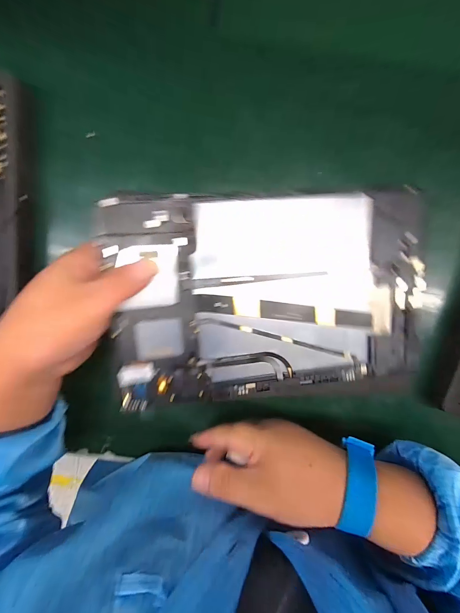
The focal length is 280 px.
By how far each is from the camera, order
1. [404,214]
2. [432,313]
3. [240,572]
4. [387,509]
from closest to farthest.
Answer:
[240,572] < [387,509] < [404,214] < [432,313]

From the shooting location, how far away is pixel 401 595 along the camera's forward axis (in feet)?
0.539

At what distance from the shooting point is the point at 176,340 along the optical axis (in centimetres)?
21.1

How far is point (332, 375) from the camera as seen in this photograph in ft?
0.756

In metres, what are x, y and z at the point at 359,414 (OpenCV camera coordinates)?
(0.125, 0.104, 0.273)

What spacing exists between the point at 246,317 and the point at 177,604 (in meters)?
0.168

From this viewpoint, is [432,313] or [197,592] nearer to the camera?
[197,592]

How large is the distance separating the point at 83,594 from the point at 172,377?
12.1 centimetres

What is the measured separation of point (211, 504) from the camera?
8.30 inches

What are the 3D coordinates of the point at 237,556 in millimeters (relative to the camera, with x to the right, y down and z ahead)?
(5, 158, 179)

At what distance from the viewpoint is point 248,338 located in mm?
219

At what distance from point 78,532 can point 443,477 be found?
0.778 feet

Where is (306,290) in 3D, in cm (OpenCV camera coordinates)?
(5.9, -1.3, 22.0)

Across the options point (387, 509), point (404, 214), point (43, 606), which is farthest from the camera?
point (404, 214)

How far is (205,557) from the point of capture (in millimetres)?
175

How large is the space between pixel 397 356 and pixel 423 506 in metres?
0.103

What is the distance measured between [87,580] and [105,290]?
162 millimetres

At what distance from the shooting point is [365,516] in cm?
17.7

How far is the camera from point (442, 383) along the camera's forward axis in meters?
0.250

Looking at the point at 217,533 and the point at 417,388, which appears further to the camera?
the point at 417,388

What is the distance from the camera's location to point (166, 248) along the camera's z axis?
19.9 cm

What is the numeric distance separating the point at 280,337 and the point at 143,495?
6.20 inches

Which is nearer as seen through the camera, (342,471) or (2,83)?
(342,471)
